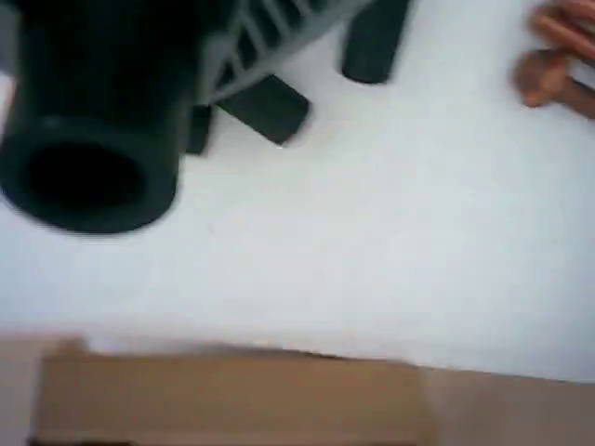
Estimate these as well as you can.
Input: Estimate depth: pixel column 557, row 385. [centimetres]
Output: Roughly 23.4 centimetres.
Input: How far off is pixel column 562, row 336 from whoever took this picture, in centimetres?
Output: I'd say 25.0 centimetres.
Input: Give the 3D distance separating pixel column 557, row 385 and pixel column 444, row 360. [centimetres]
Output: Estimated: 6.0 centimetres.
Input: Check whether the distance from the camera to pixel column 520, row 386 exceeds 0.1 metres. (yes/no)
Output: yes
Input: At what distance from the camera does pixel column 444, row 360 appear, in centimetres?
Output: Its depth is about 25.1 centimetres.
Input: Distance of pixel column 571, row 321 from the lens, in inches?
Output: 10.0 inches.
